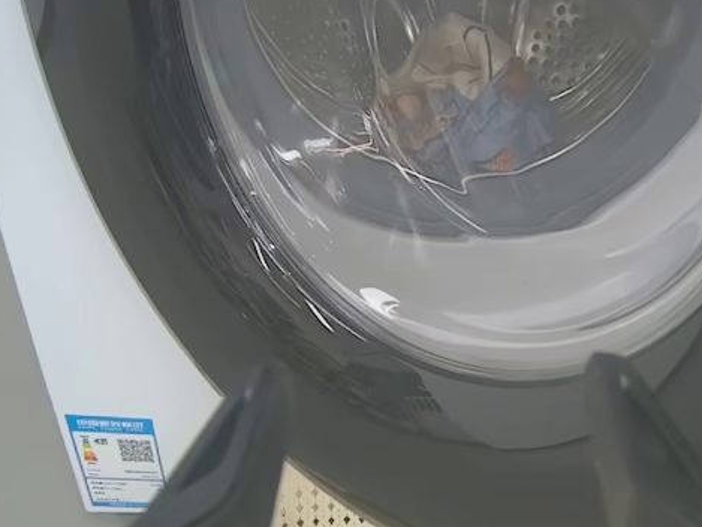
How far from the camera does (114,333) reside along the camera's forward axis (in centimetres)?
53.6

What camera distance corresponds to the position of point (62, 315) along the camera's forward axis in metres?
0.532

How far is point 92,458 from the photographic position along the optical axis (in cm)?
60.9

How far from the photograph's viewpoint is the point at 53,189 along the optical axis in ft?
1.565

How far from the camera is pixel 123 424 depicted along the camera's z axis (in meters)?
0.584

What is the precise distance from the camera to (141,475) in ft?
2.018

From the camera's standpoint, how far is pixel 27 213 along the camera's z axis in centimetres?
49.2

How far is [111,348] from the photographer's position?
544 mm
